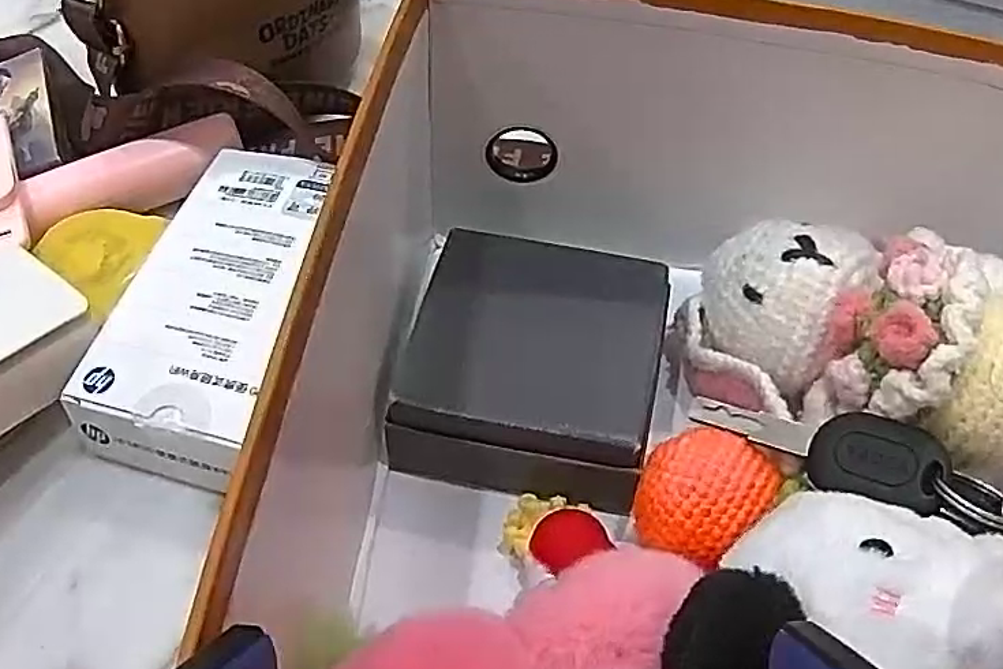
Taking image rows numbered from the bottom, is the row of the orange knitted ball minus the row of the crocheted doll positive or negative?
negative
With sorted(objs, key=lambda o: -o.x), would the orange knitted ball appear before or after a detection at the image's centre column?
before
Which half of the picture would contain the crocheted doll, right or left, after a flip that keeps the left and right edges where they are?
right
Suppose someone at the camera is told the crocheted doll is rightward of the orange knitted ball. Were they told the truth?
yes
